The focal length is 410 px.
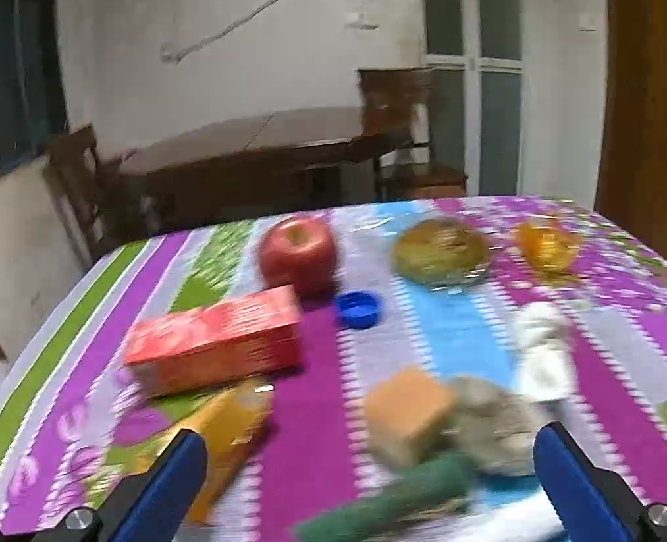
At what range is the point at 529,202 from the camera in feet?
1.951

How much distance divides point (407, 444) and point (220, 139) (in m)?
1.494

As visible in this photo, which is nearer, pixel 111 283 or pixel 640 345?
pixel 640 345

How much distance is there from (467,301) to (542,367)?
0.131 m

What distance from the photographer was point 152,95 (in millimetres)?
2066

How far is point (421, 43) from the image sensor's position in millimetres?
2081

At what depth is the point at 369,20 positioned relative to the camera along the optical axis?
78.79 inches

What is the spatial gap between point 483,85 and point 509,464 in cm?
259.8

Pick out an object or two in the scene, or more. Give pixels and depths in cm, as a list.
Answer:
- sponge (411, 414): 20.1 cm
- red box (217, 341): 27.4 cm
- green wrapper (382, 523): 15.8 cm
- tablecloth (632, 361): 24.9 cm

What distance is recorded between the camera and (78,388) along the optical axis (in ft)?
0.980

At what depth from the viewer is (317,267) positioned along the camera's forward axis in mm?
364

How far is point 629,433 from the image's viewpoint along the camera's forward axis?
0.630 ft

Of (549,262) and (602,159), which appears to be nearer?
(549,262)

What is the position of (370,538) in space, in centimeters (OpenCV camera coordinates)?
(1.5, 12.1, 15.5)

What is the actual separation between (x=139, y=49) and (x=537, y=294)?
2461 mm

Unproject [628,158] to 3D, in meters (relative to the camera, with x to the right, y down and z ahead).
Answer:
(1.586, -0.687, 1.738)

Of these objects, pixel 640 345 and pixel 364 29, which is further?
pixel 364 29

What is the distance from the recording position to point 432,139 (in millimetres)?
2313
